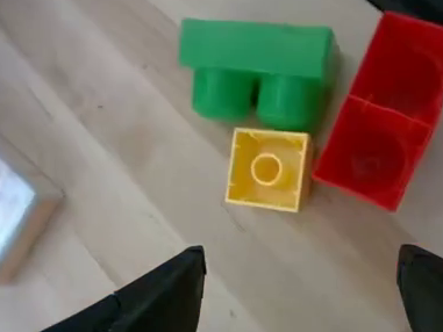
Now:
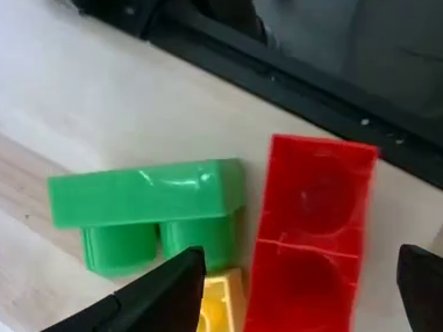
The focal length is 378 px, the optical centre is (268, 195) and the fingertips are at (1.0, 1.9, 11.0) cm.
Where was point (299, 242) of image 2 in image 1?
[383, 105]
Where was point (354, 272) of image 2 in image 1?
[423, 140]
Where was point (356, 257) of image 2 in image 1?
[430, 128]
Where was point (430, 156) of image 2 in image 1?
out of view
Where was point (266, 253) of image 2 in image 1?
[352, 108]
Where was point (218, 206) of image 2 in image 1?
[319, 68]
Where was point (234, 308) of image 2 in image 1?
[306, 164]
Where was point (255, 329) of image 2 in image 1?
[327, 167]
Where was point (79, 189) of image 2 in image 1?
[206, 33]
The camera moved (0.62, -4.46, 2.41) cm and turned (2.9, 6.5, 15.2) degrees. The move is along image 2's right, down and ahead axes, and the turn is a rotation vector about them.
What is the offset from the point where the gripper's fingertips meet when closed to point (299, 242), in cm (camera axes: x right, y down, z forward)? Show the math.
Match in image 1: (383, 105)
Lens distortion: small
With the camera's turn undone = (383, 105) rotated by (-2.9, -6.5, -15.2) degrees = (313, 106)
Parallax in y = 106 - 242 = -136 px
Pixels from centre = 106 - 195 = -89 px
Depth = (focal length · move down - pixels from centre · move ahead) / parallax = (378 · (-4.46) - (-89) · 2.41) / (-136) = (-1685.88 - (-214.49)) / (-136) = -1471.39 / (-136) = 10.8 cm
Right of the camera = (x - centre x) · depth / focal length = (299 - 268) · 10.8 / 378 = 0.9 cm
Down from the camera = (y - centre y) · depth / focal length = (242 - 195) · 10.8 / 378 = 1.3 cm
Offset = (right, down, depth) - fingertips = (0.9, 1.3, 10.8) - (1.0, 1.9, 11.0) = (-0.1, -0.6, -0.2) cm
If I closed now, would that point be between the fingertips? yes
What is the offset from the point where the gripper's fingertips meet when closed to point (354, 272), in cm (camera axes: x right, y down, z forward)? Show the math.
Match in image 1: (423, 140)
Lens distortion: small
With the camera's turn undone = (423, 140) rotated by (-2.9, -6.5, -15.2) degrees = (358, 129)
Parallax in y = 129 - 272 = -143 px
Pixels from centre = 129 - 195 = -66 px
Depth = (focal length · move down - pixels from centre · move ahead) / parallax = (378 · (-4.46) - (-66) · 2.41) / (-143) = (-1685.88 - (-159.06)) / (-143) = -1526.82 / (-143) = 10.7 cm
Right of the camera = (x - centre x) · depth / focal length = (354 - 268) · 10.7 / 378 = 2.4 cm
Down from the camera = (y - centre y) · depth / focal length = (272 - 195) · 10.7 / 378 = 2.2 cm
Offset = (right, down, depth) - fingertips = (2.4, 2.2, 10.7) - (1.0, 1.9, 11.0) = (1.4, 0.3, -0.3) cm
If I closed now, would that point be between the fingertips? yes
